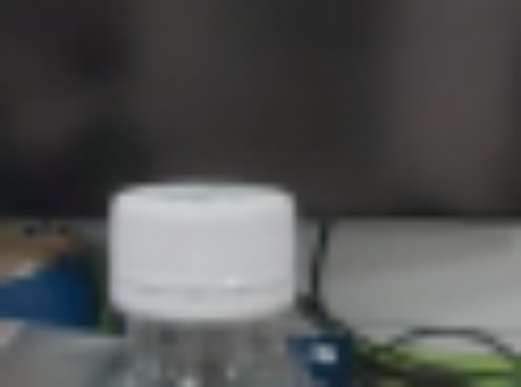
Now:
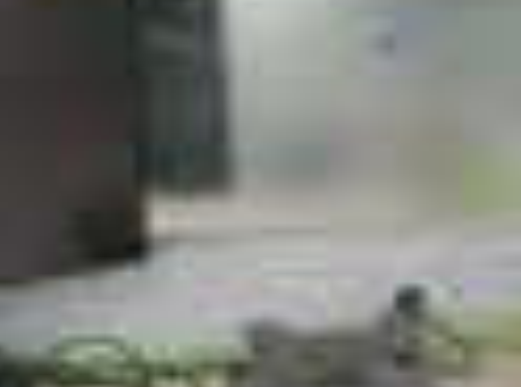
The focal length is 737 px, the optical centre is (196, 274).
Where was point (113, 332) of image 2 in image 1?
[482, 325]
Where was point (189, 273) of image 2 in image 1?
out of view
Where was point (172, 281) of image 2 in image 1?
out of view
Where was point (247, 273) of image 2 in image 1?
out of view
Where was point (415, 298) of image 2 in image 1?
out of view
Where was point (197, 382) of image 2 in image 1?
out of view
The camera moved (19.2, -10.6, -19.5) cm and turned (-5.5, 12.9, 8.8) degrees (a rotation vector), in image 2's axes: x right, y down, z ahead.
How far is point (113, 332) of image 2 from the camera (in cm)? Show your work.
Match in image 1: (482, 325)
Lens distortion: too large to triangulate
Estimated depth ≈ 79.3 cm
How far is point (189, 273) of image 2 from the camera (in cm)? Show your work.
Match in image 1: out of view, so can't triangulate
Estimated depth ≈ 77.2 cm
